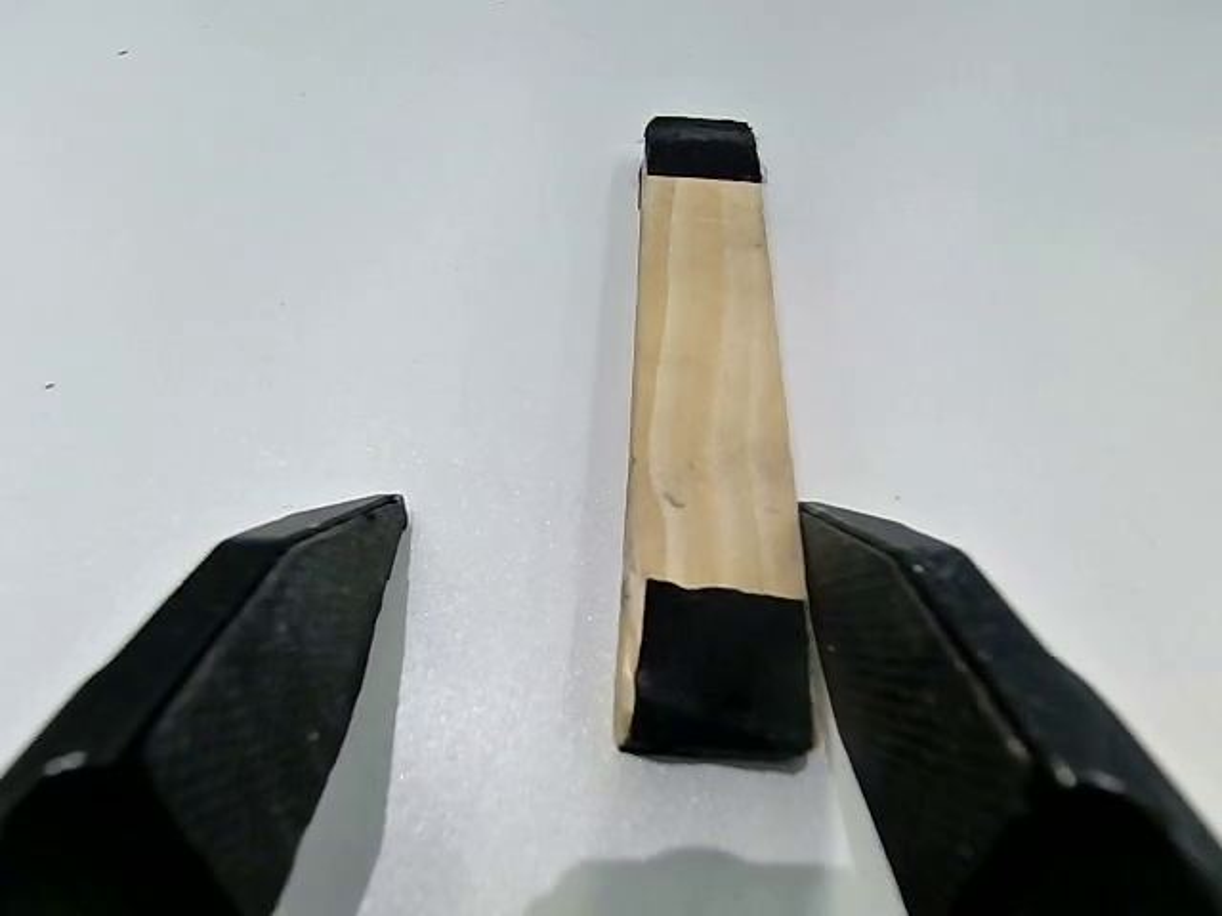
How wide must the gripper open to fit around the short crossbar near x=711, y=420? -> 2.7 cm
